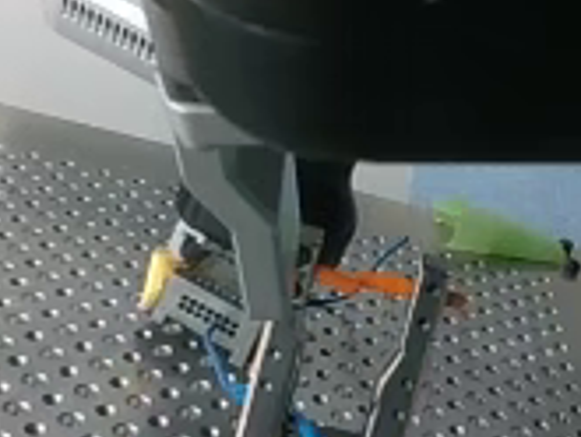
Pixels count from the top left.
Which is nearest the camera out of the spot at column 237, row 347 and the spot at column 153, row 156?
A) the spot at column 237, row 347 B) the spot at column 153, row 156
A

What is the depth value of the spot at column 153, row 414?
A) 24.0 cm B) 42.0 cm
B

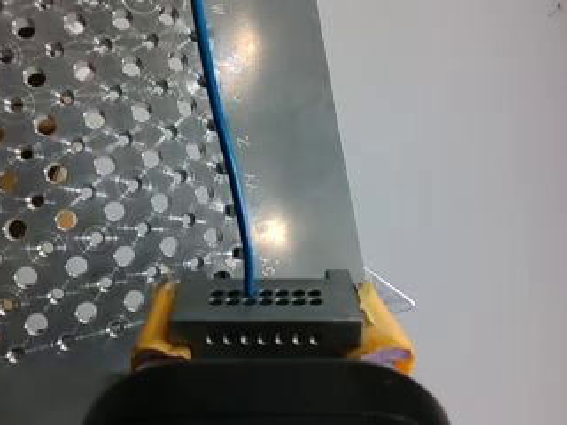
Which is nearest the camera out of the spot at column 481, row 401 and the spot at column 144, row 29?
A) the spot at column 481, row 401 B) the spot at column 144, row 29
B

What is the depth value of the perforated worktop at column 13, row 177?
A) 31.7 cm B) 21.5 cm
B

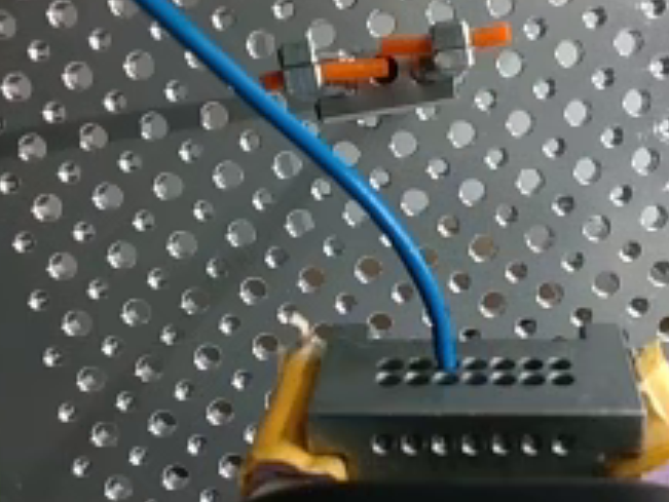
Which is nearest the camera out of the dark connector at column 476, row 389 and the metal clip at column 334, row 78?
A) the dark connector B) the metal clip
A

What is the depth value of the spot at column 494, row 106?
A) 30.8 cm B) 21.8 cm
A

